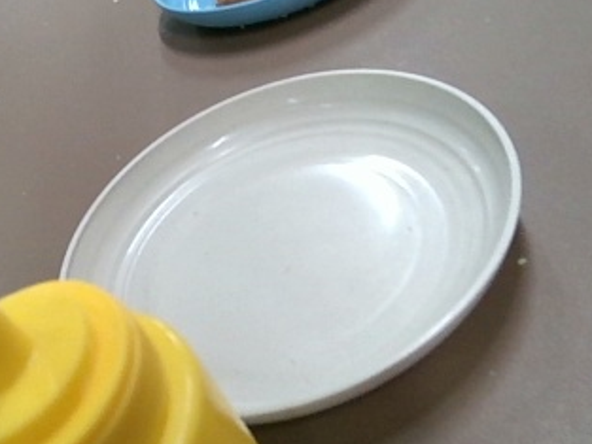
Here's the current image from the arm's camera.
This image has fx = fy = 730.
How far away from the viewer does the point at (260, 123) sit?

37.9cm

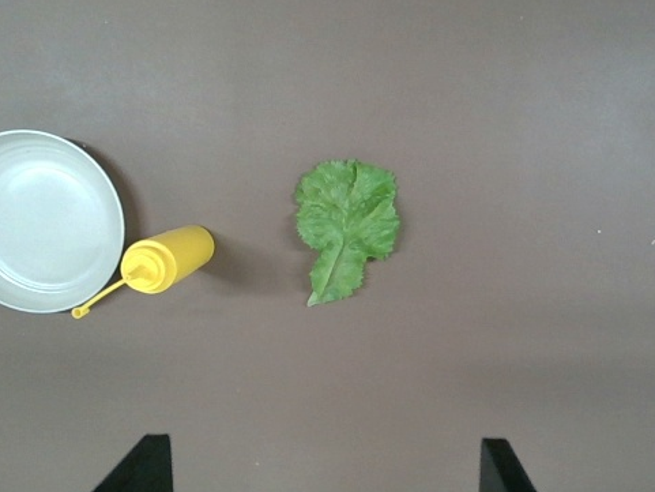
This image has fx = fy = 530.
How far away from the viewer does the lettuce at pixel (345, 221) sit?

57.0cm

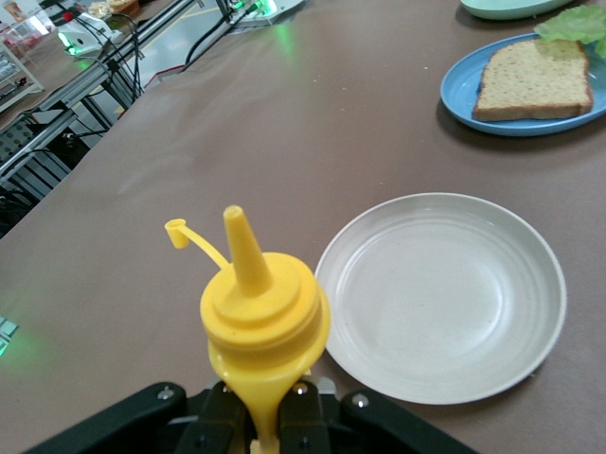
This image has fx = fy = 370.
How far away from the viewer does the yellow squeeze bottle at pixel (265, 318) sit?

10.8cm

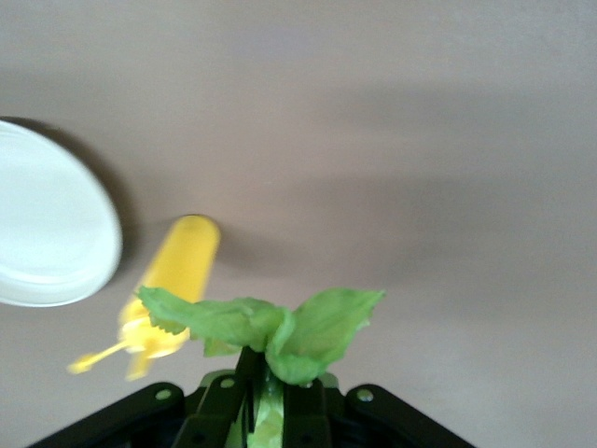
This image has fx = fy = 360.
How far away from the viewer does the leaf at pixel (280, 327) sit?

13.0cm

